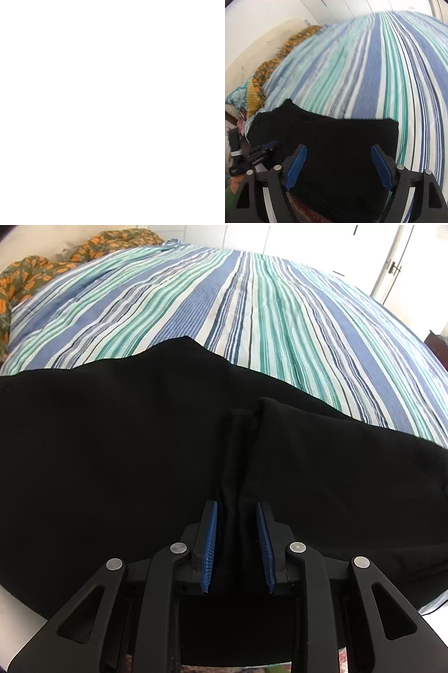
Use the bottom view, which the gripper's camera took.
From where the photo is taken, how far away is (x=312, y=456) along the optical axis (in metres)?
0.14

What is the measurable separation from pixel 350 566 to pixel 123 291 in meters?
0.54

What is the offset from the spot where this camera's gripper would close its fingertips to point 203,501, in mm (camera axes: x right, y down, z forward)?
(-18, -6, -7)

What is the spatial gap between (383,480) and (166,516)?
172mm

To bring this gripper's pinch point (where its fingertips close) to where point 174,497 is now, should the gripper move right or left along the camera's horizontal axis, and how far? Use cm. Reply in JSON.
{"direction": "left", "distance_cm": 3.5}

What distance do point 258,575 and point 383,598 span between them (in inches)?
2.72

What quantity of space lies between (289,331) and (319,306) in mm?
222

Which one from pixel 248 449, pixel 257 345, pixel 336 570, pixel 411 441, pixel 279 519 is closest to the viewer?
pixel 336 570

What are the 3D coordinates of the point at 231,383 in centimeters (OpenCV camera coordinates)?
(0.6, -5.5, 17.2)

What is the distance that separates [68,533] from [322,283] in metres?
1.11

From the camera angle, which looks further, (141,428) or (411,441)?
(411,441)

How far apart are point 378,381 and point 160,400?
323 millimetres

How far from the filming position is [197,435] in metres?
0.14

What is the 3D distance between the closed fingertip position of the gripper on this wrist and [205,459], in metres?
0.04

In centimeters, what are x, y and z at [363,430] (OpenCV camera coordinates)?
(13.2, -1.8, 16.9)

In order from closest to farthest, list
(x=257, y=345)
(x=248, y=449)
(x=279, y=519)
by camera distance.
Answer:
1. (x=279, y=519)
2. (x=248, y=449)
3. (x=257, y=345)

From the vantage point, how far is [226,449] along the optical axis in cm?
14.1

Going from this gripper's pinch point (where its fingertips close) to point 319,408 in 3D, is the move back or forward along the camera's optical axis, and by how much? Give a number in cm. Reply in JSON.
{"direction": "forward", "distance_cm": 4.6}

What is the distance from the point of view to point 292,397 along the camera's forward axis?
17.6 centimetres

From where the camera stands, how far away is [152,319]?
266 mm

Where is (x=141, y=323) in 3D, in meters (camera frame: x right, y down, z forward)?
(-0.124, -0.185, 0.258)

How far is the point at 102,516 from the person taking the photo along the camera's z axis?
0.352ft

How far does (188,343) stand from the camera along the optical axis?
0.19m

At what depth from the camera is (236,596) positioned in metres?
0.09

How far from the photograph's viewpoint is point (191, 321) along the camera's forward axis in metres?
0.27

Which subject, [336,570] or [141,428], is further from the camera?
[141,428]

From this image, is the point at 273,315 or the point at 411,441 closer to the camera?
the point at 411,441
